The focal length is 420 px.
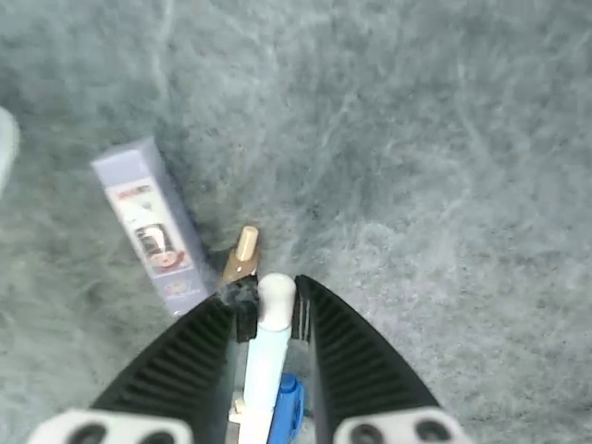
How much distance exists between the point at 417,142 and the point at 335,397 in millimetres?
86

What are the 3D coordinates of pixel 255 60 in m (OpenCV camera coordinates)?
(-0.015, -0.049, 0.128)

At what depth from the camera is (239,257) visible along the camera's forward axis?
0.149m

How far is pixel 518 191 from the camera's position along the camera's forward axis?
14.8 cm

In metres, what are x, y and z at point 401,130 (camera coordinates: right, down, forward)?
(0.032, -0.030, 0.136)

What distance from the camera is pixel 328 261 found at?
161 mm

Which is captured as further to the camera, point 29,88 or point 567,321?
point 567,321

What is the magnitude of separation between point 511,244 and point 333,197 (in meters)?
0.071

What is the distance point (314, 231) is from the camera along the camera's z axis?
15.5cm

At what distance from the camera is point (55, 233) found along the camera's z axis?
16.0 centimetres

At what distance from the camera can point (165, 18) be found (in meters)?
0.123

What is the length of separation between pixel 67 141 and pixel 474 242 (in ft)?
0.490

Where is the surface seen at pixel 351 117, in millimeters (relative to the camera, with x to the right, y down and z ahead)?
(15, -34, 134)

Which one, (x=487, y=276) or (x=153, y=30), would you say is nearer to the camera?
(x=153, y=30)

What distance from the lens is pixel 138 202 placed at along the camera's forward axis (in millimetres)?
132

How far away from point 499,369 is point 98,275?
172 millimetres

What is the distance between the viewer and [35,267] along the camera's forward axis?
0.166m

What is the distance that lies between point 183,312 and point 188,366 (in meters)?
0.056

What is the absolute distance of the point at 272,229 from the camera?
0.155m

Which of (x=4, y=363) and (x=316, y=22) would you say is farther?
(x=4, y=363)
